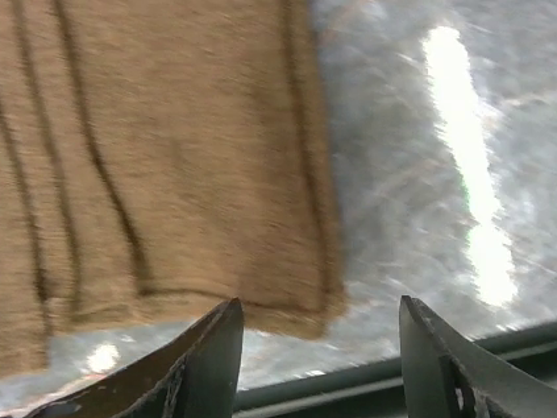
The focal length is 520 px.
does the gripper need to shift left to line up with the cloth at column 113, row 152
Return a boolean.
True
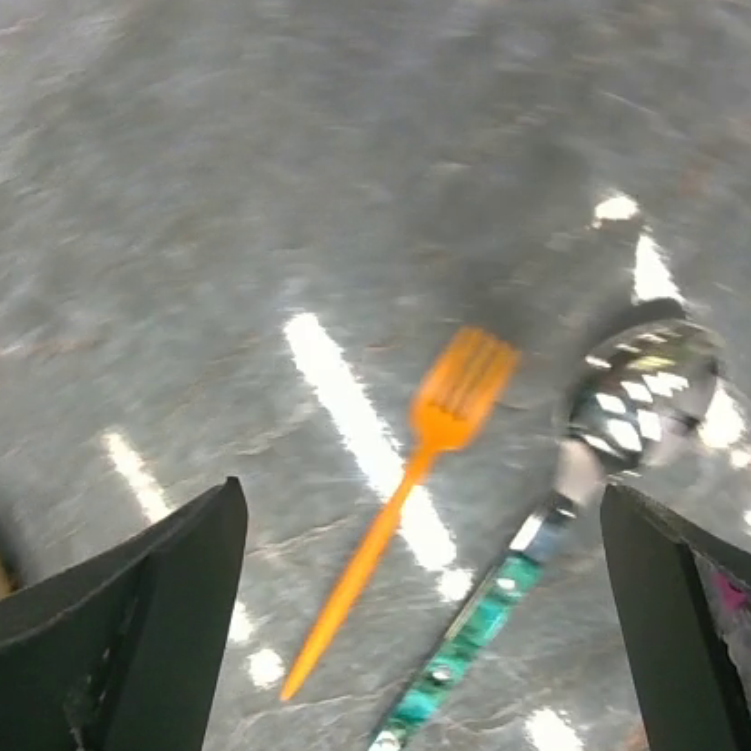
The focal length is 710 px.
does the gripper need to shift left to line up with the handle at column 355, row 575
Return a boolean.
True
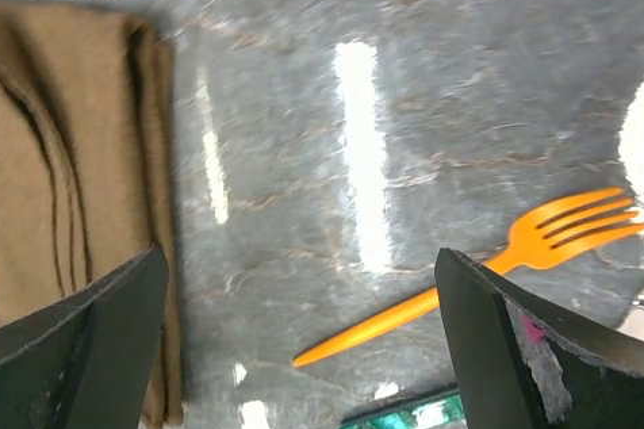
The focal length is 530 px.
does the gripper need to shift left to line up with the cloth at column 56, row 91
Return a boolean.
True
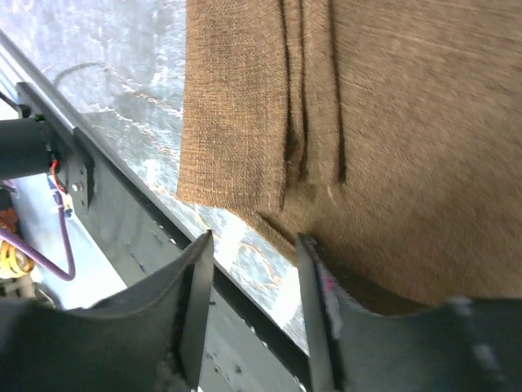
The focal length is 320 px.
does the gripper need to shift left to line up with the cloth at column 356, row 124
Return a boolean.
False
